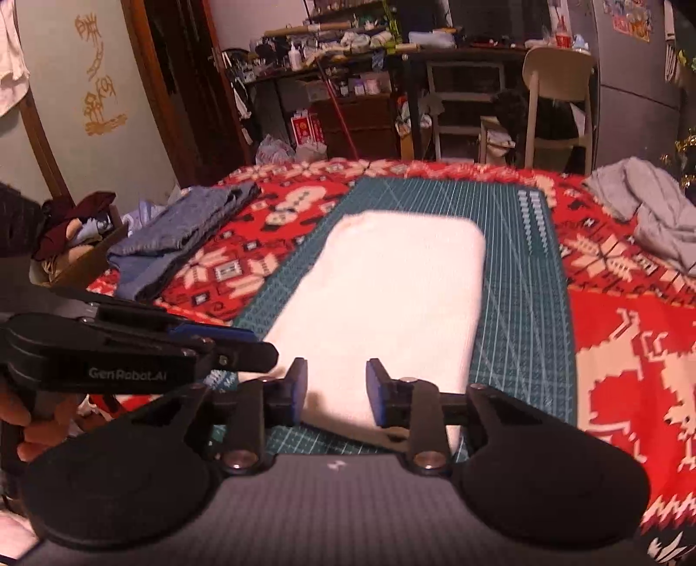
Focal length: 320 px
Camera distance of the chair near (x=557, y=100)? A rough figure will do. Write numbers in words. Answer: seventy-three centimetres
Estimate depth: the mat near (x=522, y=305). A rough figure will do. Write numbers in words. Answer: twenty-four centimetres
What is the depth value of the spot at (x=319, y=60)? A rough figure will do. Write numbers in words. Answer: one hundred fifty-two centimetres
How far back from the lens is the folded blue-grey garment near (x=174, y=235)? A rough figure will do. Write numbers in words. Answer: forty-two centimetres
